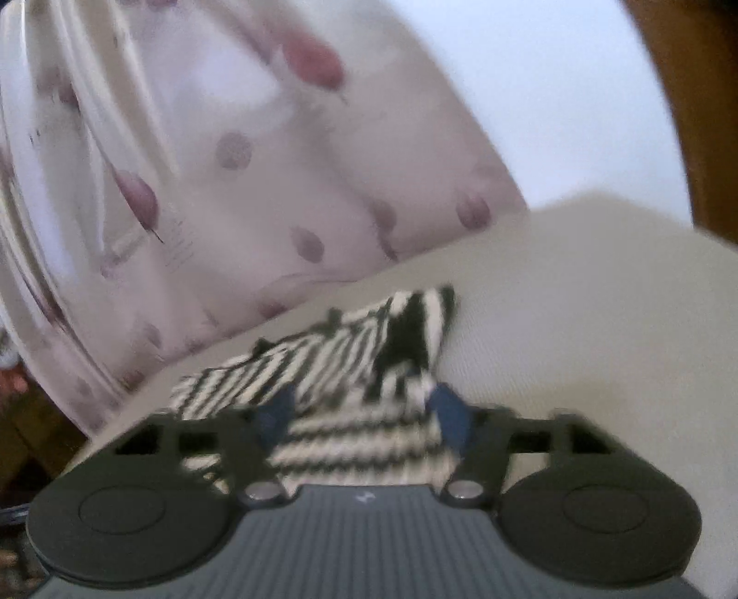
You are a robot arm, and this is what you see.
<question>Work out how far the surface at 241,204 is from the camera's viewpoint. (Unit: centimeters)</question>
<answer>57.7 cm</answer>
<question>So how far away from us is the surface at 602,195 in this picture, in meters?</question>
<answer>0.485 m</answer>
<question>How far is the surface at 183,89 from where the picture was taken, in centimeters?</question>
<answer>45.6 cm</answer>
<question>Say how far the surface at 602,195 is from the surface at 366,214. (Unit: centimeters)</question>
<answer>43.1 cm</answer>
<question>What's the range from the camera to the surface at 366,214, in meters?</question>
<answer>0.579 m</answer>
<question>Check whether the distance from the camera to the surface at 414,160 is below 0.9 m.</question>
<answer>yes</answer>
